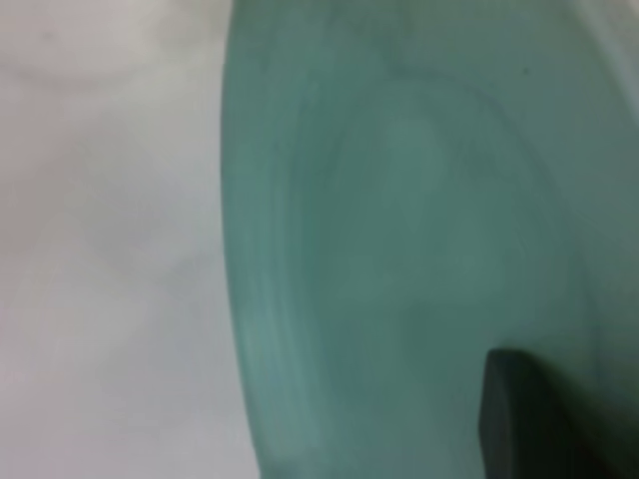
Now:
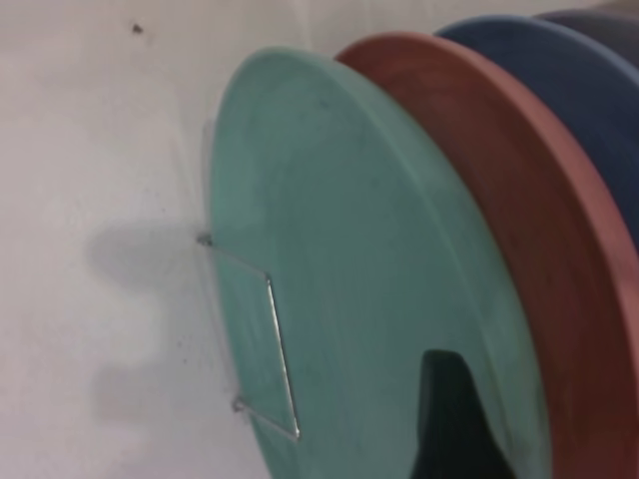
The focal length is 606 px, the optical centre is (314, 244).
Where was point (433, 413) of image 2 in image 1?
on the gripper
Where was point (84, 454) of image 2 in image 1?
out of view
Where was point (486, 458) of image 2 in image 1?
on the gripper
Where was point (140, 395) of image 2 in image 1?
out of view
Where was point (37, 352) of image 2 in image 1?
out of view
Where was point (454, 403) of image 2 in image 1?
on the gripper
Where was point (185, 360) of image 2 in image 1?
out of view
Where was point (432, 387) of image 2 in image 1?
on the gripper
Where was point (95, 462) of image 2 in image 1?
out of view
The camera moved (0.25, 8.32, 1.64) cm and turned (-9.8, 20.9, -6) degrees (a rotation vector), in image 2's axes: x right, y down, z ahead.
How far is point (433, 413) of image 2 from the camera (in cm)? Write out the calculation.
In image 1: it moves with the camera, so can't triangulate
Estimated depth: about 9.9 cm
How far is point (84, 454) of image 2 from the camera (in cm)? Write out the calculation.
In image 1: out of view, so can't triangulate
Estimated depth: about 28.3 cm
